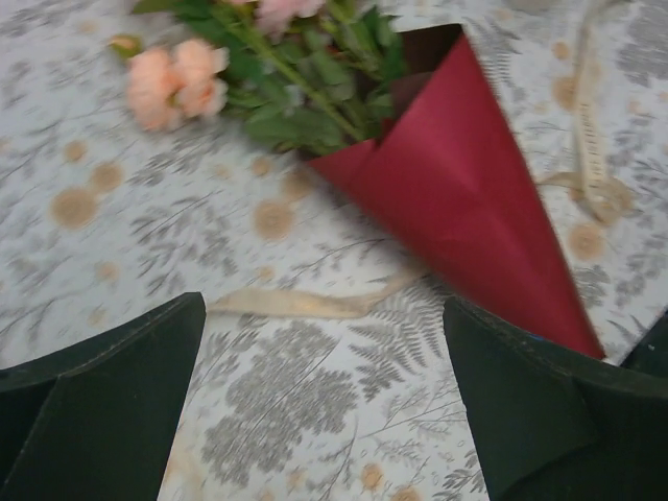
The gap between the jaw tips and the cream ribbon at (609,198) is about 17 inches.
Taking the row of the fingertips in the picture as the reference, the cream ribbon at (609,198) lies above it.
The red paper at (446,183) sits 8 inches from the gripper's fingertips.
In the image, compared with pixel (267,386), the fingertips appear higher.
